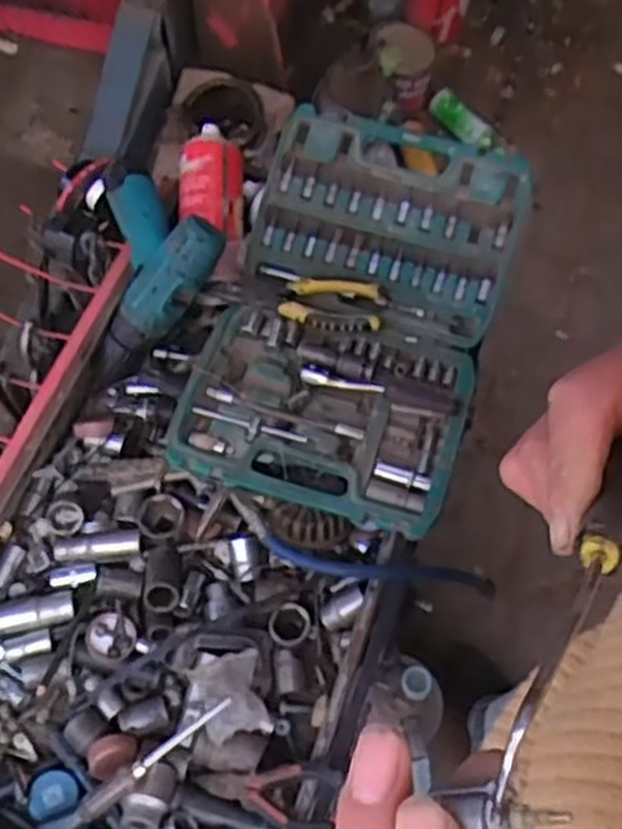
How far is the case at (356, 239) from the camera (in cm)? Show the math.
Opposite edges: (406, 130), (292, 504)
Physical size ≈ 36.0 cm
Size in pixels = sqrt((406 - 292)^2 + (504 - 130)^2) = 391 px
Focal length ≈ 860 px
Depth = focal length * physical size / size in pixels = 860 * 36.0 / 391 = 79.2 cm
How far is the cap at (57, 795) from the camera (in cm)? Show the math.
Opposite edges: (26, 810), (77, 782)
Physical size ≈ 4.6 cm
Size in pixels = sqrt((77 - 26)^2 + (810 - 782)^2) = 58 px
Depth = focal length * physical size / size in pixels = 860 * 4.6 / 58 = 68.2 cm
